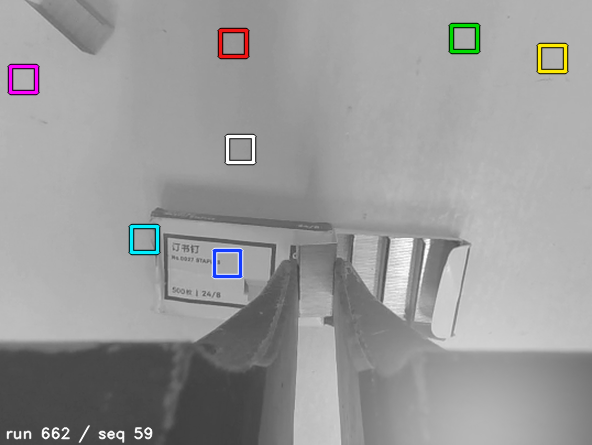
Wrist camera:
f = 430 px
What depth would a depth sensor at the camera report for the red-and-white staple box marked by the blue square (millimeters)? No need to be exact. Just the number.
162
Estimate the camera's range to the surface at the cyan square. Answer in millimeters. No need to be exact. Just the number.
175
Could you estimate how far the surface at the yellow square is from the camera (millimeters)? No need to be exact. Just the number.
146
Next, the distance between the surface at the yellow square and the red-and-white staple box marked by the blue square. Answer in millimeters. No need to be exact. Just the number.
138
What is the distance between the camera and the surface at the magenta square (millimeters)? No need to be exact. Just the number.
165
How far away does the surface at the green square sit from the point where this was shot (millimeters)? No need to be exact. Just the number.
147
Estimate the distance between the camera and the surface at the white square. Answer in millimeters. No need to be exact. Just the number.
163
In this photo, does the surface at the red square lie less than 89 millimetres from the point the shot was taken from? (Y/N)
N
